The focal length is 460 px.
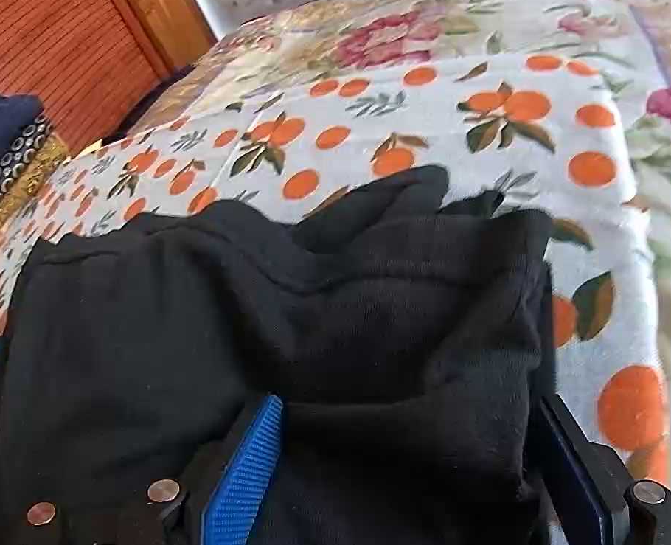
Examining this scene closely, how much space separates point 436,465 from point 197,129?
30.9 cm

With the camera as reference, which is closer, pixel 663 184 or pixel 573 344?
pixel 573 344

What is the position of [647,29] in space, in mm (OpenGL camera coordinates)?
(559, 470, -614)

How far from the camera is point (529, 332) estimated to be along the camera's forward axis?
107 mm

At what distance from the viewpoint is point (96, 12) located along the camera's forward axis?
3.175 feet

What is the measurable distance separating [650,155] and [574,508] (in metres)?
0.54

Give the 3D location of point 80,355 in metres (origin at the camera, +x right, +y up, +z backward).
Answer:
(-0.090, -0.027, -0.139)

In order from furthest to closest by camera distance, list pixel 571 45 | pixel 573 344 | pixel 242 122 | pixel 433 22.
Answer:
pixel 433 22 → pixel 571 45 → pixel 242 122 → pixel 573 344

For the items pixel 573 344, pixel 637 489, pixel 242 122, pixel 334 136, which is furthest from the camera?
pixel 242 122

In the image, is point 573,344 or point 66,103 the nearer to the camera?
point 573,344

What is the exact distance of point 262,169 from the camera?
255mm

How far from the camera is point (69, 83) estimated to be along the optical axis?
943 millimetres

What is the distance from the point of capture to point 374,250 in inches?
5.71

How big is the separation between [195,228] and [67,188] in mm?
331

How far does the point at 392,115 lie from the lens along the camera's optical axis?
9.35 inches

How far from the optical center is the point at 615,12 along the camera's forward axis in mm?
679

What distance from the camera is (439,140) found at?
0.21m

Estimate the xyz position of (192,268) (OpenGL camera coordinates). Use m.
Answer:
(-0.050, 0.002, -0.153)

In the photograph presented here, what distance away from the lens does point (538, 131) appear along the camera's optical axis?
18.8 centimetres

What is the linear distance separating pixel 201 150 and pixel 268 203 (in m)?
0.10

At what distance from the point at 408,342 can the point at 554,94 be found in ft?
0.54

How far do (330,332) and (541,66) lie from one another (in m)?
0.20

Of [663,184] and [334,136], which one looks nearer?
[334,136]
